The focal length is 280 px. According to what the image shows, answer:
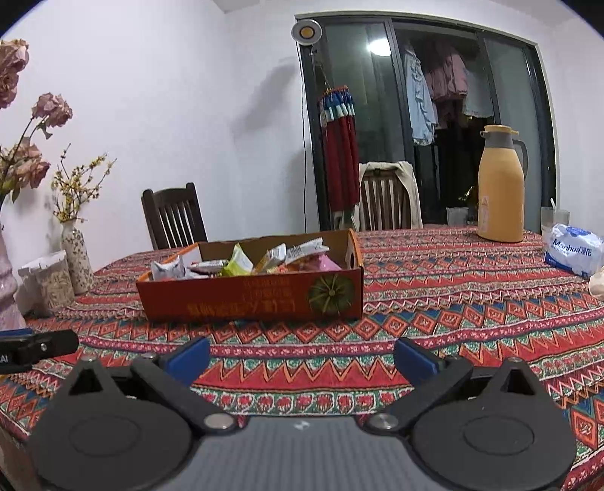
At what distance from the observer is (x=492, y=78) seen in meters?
1.538

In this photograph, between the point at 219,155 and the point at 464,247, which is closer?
the point at 464,247

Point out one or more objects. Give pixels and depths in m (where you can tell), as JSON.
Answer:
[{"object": "yellow thermos jug", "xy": [500, 185], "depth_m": 0.546}, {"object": "tissue pack", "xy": [574, 253]}]

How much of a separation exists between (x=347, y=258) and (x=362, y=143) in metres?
1.797

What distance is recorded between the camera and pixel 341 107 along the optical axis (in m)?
1.419

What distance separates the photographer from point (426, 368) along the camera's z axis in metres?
0.092

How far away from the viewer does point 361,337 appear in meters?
0.305

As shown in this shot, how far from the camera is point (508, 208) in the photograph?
0.553m

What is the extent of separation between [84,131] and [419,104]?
100.81 inches

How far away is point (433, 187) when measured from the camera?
3.172 m

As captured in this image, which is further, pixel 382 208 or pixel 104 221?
pixel 382 208

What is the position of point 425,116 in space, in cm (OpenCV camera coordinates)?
(113.9, -145.3, 214.6)

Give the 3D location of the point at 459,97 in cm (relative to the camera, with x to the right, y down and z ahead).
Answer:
(159.9, -178.6, 211.5)

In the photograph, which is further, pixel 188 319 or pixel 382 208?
pixel 382 208

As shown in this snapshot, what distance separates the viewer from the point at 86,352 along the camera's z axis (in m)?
0.304

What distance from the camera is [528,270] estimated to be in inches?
16.03

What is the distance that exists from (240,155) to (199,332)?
1.867 metres

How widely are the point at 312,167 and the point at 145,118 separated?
1.272m
